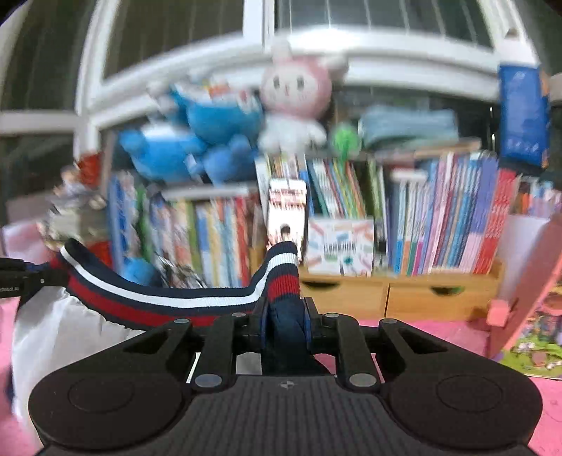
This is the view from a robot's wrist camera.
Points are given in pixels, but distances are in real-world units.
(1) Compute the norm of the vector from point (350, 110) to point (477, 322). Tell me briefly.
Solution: Roughly 499 mm.
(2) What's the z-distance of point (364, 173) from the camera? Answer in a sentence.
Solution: It's about 457 mm away.
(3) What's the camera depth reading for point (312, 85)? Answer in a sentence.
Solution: The camera is 452 mm from point (312, 85).
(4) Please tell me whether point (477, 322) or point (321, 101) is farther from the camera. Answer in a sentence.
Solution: The farther one is point (321, 101).
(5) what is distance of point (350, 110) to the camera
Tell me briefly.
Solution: Somewhere near 508 mm.
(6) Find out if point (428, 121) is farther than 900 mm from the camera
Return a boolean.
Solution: False
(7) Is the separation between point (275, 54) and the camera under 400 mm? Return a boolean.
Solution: False
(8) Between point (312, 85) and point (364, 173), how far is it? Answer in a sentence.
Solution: The distance is about 206 mm.
